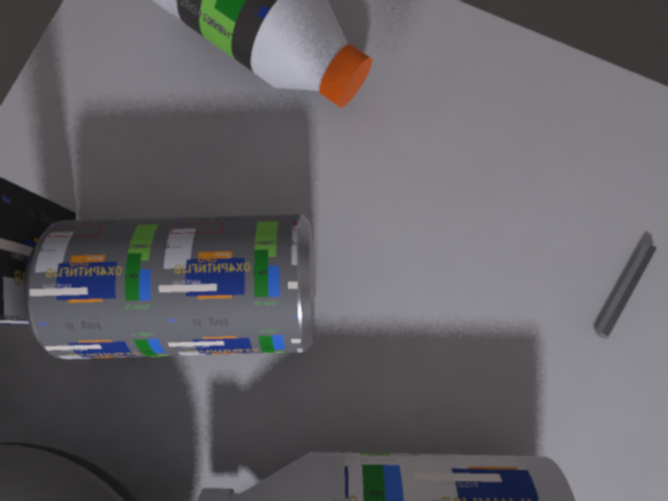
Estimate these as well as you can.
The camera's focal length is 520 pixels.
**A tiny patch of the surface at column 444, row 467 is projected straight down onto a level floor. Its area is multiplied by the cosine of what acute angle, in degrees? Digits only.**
69

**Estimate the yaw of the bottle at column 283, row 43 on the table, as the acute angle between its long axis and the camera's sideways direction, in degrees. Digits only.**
37

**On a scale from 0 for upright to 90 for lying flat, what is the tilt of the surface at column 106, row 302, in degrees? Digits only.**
74

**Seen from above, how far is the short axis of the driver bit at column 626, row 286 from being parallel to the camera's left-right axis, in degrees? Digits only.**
31

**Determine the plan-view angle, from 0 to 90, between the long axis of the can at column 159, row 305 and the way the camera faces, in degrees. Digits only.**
87

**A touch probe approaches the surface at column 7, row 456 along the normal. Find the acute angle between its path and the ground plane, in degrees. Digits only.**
33

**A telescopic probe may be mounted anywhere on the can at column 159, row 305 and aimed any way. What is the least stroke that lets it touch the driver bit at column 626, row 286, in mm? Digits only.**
150

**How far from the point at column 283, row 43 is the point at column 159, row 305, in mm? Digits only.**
139

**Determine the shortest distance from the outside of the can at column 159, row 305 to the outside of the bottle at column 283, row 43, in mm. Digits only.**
64

